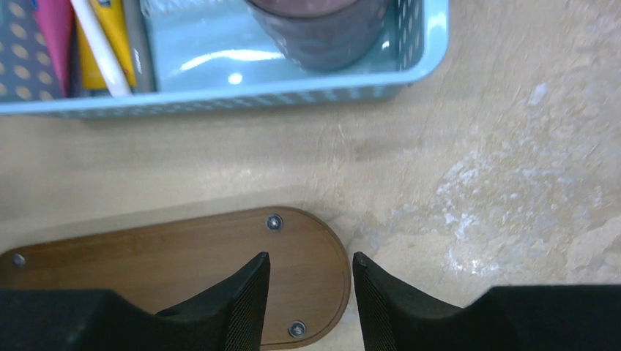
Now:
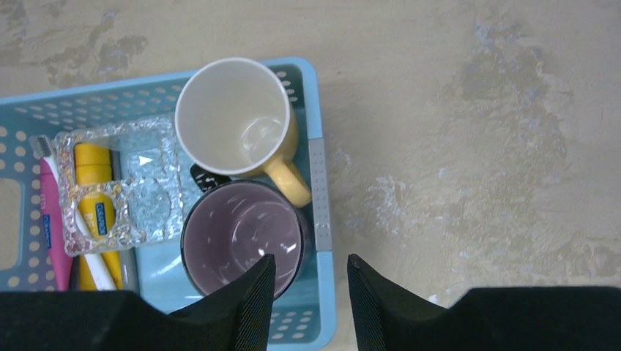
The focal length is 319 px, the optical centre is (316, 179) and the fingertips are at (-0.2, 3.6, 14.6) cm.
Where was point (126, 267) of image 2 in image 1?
[137, 53]
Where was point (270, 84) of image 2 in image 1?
out of view
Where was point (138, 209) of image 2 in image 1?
out of view
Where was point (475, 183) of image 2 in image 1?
out of view
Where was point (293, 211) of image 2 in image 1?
out of view
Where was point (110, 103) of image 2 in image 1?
out of view
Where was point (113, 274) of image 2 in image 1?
[123, 63]
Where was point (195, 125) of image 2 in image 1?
out of view
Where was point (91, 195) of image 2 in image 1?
out of view
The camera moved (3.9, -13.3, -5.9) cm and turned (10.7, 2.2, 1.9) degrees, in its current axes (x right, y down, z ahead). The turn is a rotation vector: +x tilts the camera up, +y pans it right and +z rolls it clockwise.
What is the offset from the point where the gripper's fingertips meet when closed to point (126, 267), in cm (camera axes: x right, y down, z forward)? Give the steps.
Same point in image 1: (137, 53)
Lens distortion: small
With the camera's turn undone = (137, 53) rotated by (-10.7, -2.2, -1.9) degrees = (127, 122)
Parallax in y = 122 - 267 = -145 px
Pixels from centre = 122 - 179 = -57 px
Depth = (focal length * move down - pixels from centre * move ahead) / parallax = (319 * (-13.3) - (-57) * (-5.9)) / (-145) = (-4242.7 - 336.3) / (-145) = -4579 / (-145) = 31.6 cm
Right of the camera: about -19.0 cm
Down from the camera: about 8.8 cm
Offset = (right, down, depth) - fingertips = (-19.0, 8.8, 31.6) - (-0.2, 3.6, 14.6) = (-18.8, 5.2, 17.0) cm
Between the fingers? no
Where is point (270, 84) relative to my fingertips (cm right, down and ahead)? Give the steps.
Same point in image 1: out of view, so can't triangulate
Depth: about 22.5 cm
Right of the camera = (x - centre x) * depth / focal length = (270 - 316) * 22.5 / 319 = -3.2 cm
Down from the camera = (y - centre y) * depth / focal length = (84 - 179) * 22.5 / 319 = -6.7 cm
Offset = (right, down, depth) - fingertips = (-3.2, -6.7, 22.5) - (-0.2, 3.6, 14.6) = (-3.0, -10.3, 7.9) cm
Between the fingers? no
